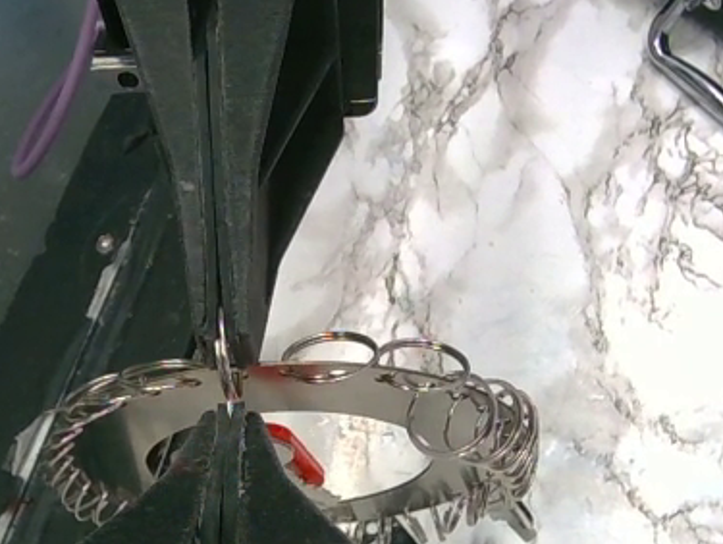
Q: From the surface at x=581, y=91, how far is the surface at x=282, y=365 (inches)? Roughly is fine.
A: 13in
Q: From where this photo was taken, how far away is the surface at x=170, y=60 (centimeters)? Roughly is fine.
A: 15cm
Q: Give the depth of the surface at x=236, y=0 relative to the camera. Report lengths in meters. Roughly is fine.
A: 0.15m
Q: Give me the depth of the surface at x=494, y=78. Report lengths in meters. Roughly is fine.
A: 0.46m
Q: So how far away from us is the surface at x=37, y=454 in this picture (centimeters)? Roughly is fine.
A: 38cm
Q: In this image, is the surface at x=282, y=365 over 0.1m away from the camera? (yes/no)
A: yes
